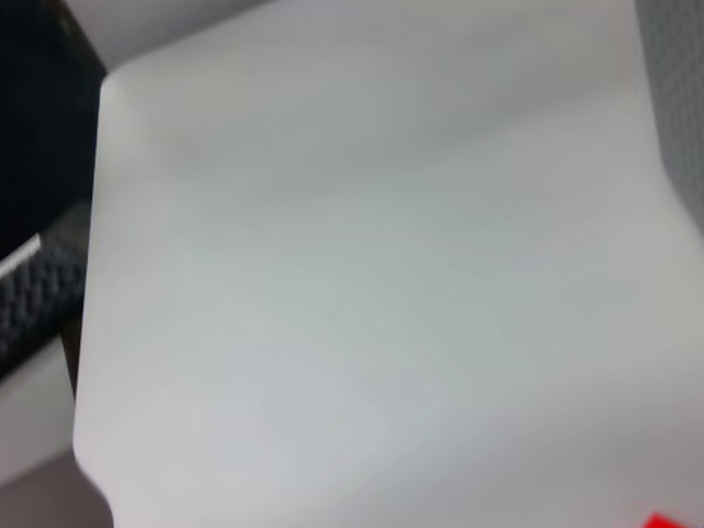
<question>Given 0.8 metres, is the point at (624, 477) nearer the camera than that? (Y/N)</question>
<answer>Y</answer>
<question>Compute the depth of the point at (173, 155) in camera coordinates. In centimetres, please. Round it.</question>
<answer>60</answer>
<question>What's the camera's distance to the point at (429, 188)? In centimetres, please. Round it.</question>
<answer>48</answer>
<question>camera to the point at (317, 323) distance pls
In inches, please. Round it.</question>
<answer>17</answer>
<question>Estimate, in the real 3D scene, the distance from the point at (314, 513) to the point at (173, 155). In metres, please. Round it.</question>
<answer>0.31</answer>
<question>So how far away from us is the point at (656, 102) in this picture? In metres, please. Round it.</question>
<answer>0.37</answer>
